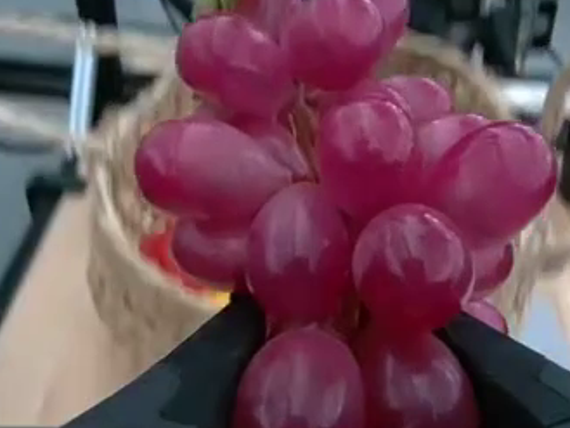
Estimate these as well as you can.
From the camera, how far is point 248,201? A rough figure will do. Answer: Point 248,201 sits about 4 in away.
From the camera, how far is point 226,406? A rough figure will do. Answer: Point 226,406 sits about 3 in away.
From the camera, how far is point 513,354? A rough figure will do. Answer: Point 513,354 sits about 3 in away.
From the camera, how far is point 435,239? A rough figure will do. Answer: Point 435,239 sits about 3 in away.
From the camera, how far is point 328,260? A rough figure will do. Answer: Point 328,260 sits about 3 in away.
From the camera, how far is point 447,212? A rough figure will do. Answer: Point 447,212 sits about 3 in away.
